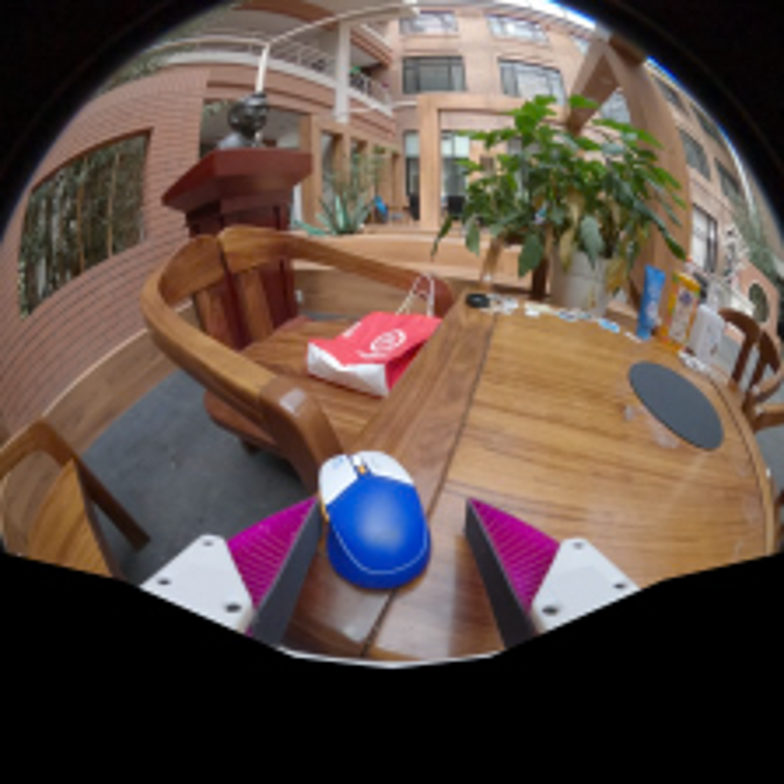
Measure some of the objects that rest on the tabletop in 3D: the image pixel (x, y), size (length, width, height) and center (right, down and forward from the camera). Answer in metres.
blue computer mouse: [376, 537], [0.092, 0.059, 0.043], [-0.013, 0.079, 0.179] m

